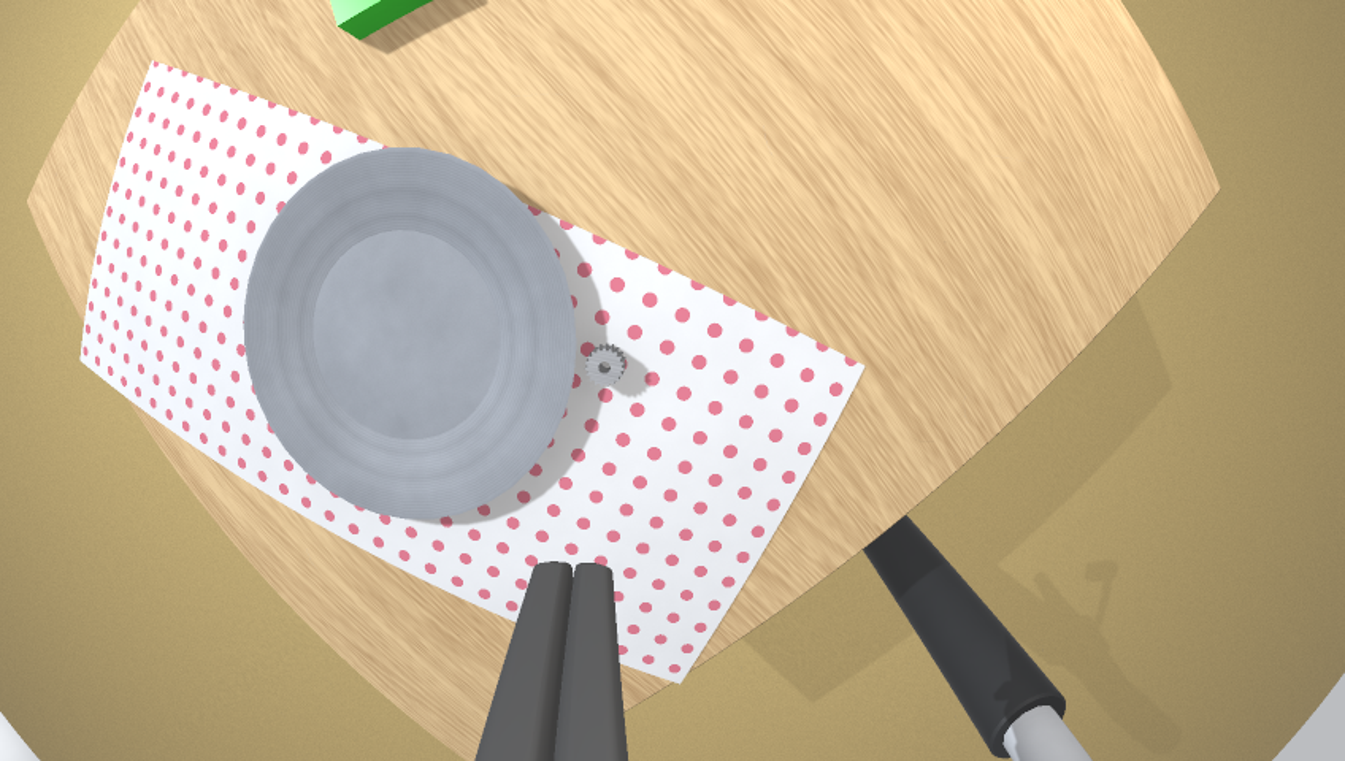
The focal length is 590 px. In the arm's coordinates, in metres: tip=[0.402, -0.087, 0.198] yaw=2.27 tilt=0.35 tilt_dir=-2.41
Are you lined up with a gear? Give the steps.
Gear: pixel (603, 371)
Going straight down, the gripper lands at: (632, 354)
Offset right in the image ≈ -0.016 m
Offset up in the image ≈ -0.009 m
Image right, in the arm's axes = (cos(yaw), sin(yaw)) = (cos(2.27), sin(2.27)) = (-0.644, 0.765)
Image up, in the arm's axes = (-sin(yaw), cos(yaw)) = (-0.765, -0.644)
Move = offset right · image right + offset up · image up = -0.016 · (-0.644, 0.765) + (-0.009) · (-0.765, -0.644) = (0.017, -0.006) m
Goal = tip + move = (0.402, -0.087) + (0.017, -0.006) = (0.419, -0.093) m
Distance to move = √(0.017² + (-0.006)²) = 0.018 m
Lined up (within 0.02 m)? 0.018 < 0.02, so yes
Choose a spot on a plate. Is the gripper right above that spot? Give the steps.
Plate: pixel (410, 333)
Going straight down, the gripper lands at: (632, 354)
Offset right in the image ≈ -0.146 m
Offset up in the image ≈ 0.013 m
Image right, in the arm's axes = (cos(yaw), sin(yaw)) = (cos(2.27), sin(2.27)) = (-0.644, 0.765)
Image up, in the arm's axes = (-sin(yaw), cos(yaw)) = (-0.765, -0.644)
Move = offset right · image right + offset up · image up = -0.146 · (-0.644, 0.765) + 0.013 · (-0.765, -0.644) = (0.084, -0.120) m
Goal = tip + move = (0.402, -0.087) + (0.084, -0.120) = (0.486, -0.207) m
Distance to move = √(0.084² + (-0.120)²) = 0.146 m
Lined up (within 0.02 m)? 0.146 ≥ 0.02, so no
